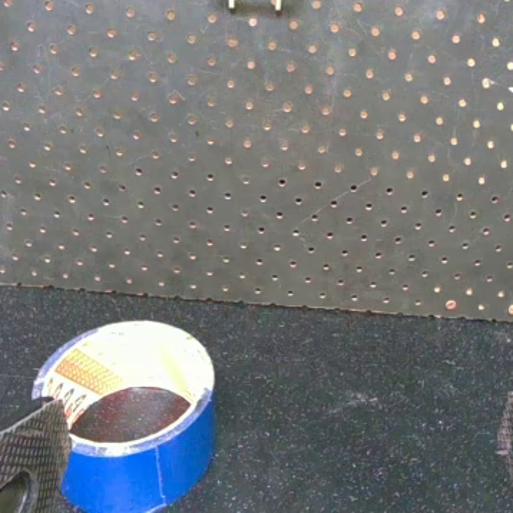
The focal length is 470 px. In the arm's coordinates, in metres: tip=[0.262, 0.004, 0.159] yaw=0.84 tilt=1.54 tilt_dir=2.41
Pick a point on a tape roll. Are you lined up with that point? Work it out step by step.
Tape roll: at (129, 413)
Where the gripper would land if it went straight down: below the image
Gap right in the image ≈ -0.084 m
Gap up in the image ≈ 0.122 m
Image right, in the arm's axes = (cos(yaw), sin(yaw)) = (cos(0.84), sin(0.84)) = (0.667, 0.745)
Image up, in the arm's axes = (-sin(yaw), cos(yaw)) = (-0.745, 0.667)
Move = gap right × image right + gap up × image up = -0.084 × (0.667, 0.745) + 0.122 × (-0.745, 0.667) = (-0.147, 0.019) m
Target = tip + move = (0.262, 0.004) + (-0.147, 0.019) = (0.115, 0.023) m
Distance to move = √((-0.147)² + 0.019²) = 0.148 m
Lined up (within 0.02 m)? 0.148 ≥ 0.02, so no
